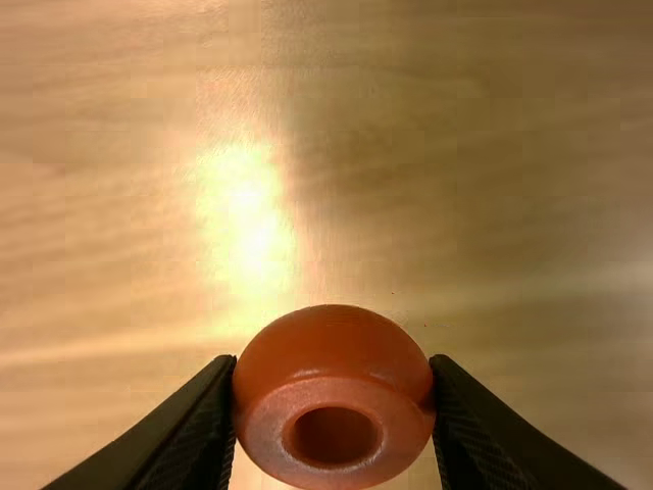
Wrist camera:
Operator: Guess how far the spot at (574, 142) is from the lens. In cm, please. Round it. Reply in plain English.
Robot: About 15 cm from the camera.
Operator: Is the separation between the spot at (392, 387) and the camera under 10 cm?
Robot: yes
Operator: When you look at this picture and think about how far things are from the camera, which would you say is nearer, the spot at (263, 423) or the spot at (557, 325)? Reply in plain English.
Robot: Looks like the spot at (263, 423).
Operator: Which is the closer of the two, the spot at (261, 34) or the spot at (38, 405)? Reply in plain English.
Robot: It's the spot at (261, 34).
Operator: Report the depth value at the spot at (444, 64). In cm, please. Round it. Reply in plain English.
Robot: Around 14 cm.
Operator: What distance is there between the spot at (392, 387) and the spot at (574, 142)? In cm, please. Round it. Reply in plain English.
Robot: Straight line: 13 cm.
